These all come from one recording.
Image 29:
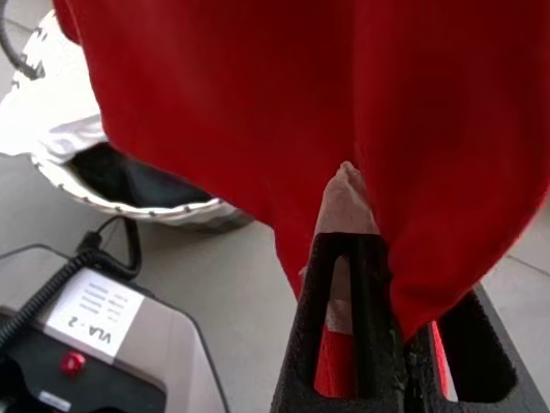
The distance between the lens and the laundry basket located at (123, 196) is 88.3cm.
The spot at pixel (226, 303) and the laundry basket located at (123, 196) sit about 31.9cm from each other.
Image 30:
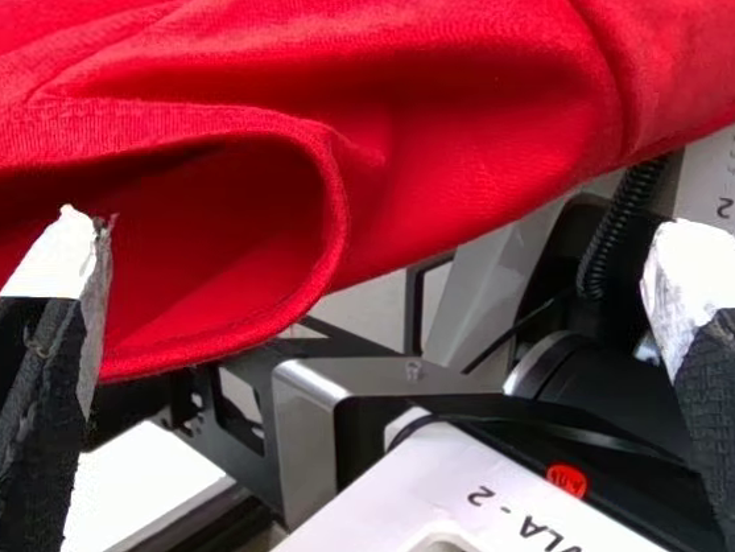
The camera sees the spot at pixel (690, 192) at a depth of 53.2cm.
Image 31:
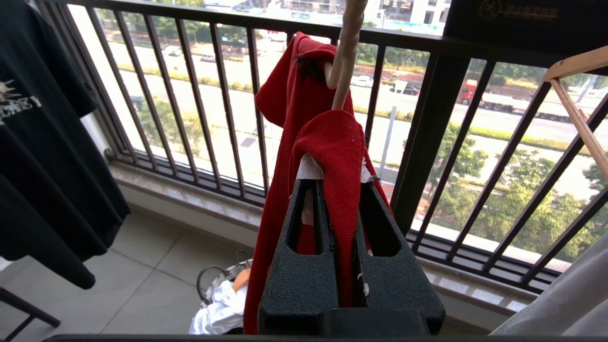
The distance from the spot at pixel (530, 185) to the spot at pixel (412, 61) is 53.0cm.
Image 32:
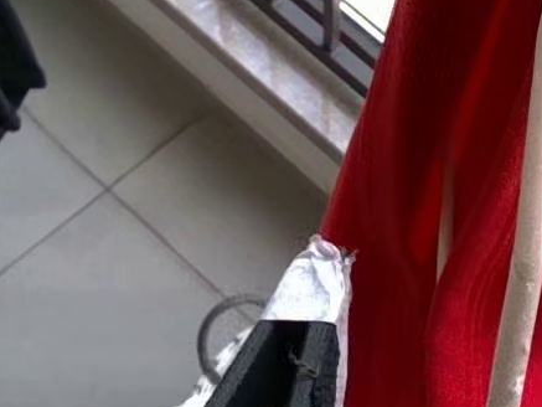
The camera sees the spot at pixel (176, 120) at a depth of 162.4cm.
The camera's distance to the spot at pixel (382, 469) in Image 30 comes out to 41.9cm.
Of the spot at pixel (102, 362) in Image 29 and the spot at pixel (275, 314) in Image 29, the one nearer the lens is the spot at pixel (102, 362) in Image 29.
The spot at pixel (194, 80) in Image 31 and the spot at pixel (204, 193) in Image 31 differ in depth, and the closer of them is the spot at pixel (194, 80) in Image 31.
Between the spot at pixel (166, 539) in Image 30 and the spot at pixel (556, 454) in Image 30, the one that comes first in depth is the spot at pixel (556, 454) in Image 30.
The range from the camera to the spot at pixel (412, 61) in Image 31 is 82.5cm.
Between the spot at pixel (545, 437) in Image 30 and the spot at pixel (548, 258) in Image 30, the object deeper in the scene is the spot at pixel (548, 258) in Image 30.
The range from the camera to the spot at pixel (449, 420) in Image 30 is 44.2cm.
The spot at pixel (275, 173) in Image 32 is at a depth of 155.9cm.
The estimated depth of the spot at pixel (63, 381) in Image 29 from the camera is 88.6cm.
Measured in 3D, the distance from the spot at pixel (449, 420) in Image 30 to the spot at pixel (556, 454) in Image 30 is 5.5cm.
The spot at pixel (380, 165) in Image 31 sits 106.2cm from the camera.
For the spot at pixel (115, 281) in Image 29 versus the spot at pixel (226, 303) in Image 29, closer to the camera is the spot at pixel (115, 281) in Image 29.
